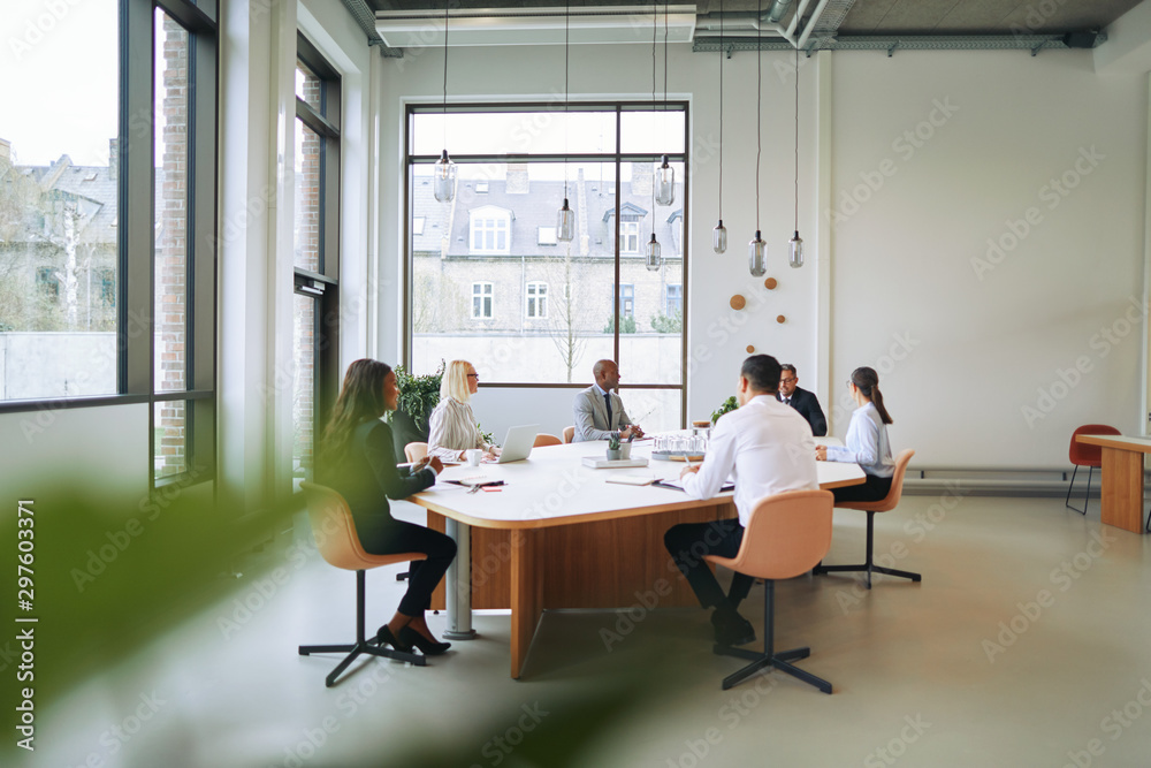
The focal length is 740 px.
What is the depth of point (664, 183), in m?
4.227
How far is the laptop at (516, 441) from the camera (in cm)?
439.8
